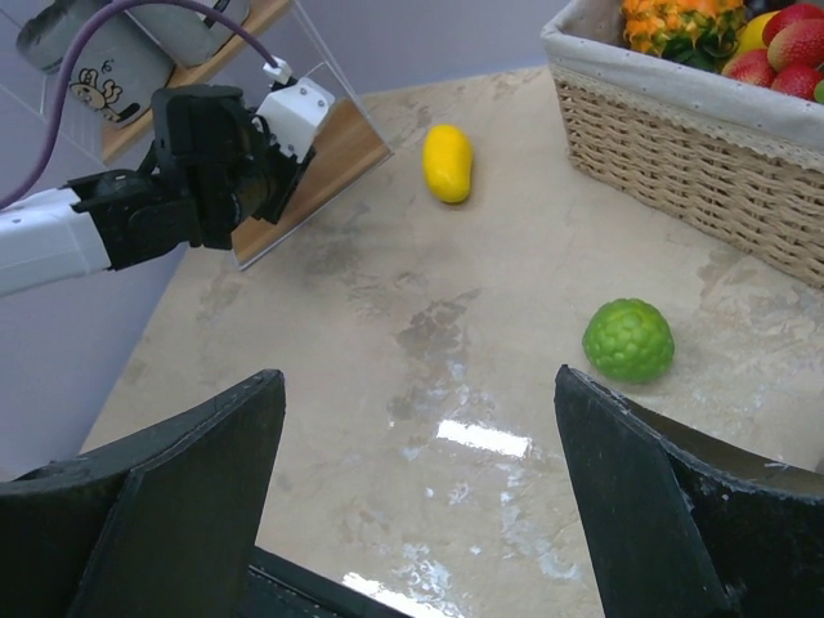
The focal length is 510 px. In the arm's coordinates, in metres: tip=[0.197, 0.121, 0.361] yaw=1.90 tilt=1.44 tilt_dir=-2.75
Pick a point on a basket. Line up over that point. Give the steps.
Basket: pixel (722, 153)
Going straight down, the gripper lands at: (598, 536)
Error right in the picture: about 0.161 m
Error up in the picture: about 0.259 m
Picture right, in the arm's axes = (cos(yaw), sin(yaw)) = (cos(1.90), sin(1.90)) = (-0.323, 0.946)
Picture up, in the arm's axes = (-sin(yaw), cos(yaw)) = (-0.946, -0.323)
Move = error right * picture right + error up * picture up = 0.161 * (-0.323, 0.946) + 0.259 * (-0.946, -0.323) = (-0.297, 0.069) m
New position = tip + move = (0.197, 0.121) + (-0.297, 0.069) = (-0.100, 0.190) m
Distance to move = sqrt((-0.297)^2 + 0.069^2) = 0.305 m
Lined up already (within 0.02 m)? 0.305 >= 0.02, so no
